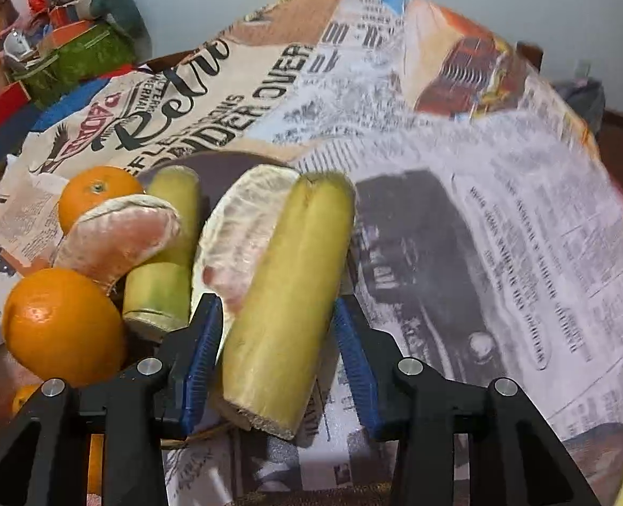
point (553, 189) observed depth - 19 centimetres.
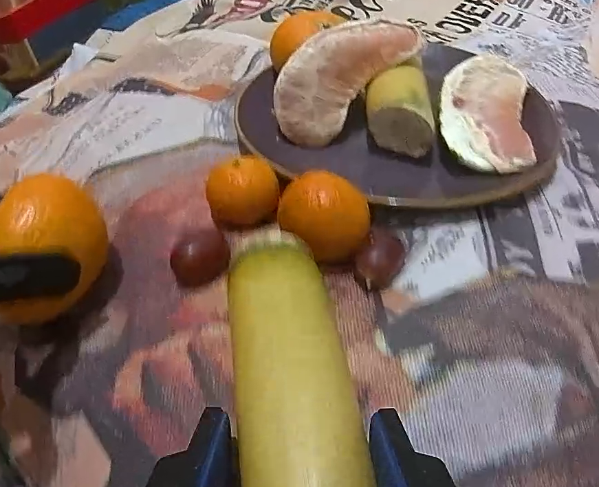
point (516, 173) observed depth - 19 centimetres.
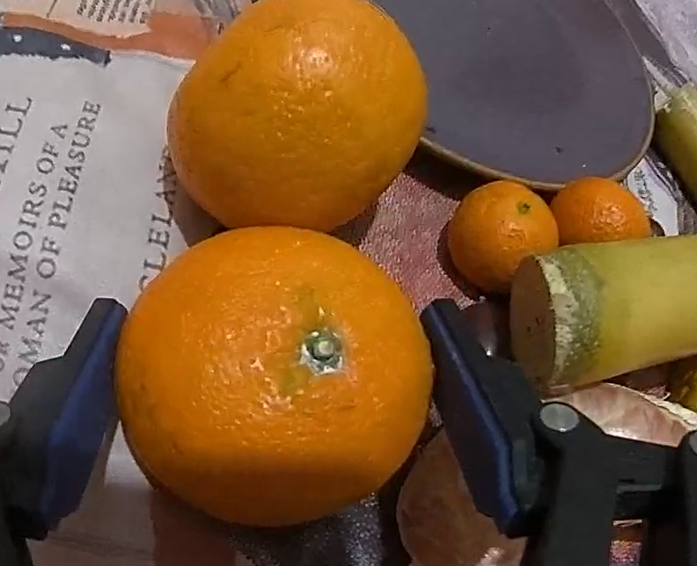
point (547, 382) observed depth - 12 centimetres.
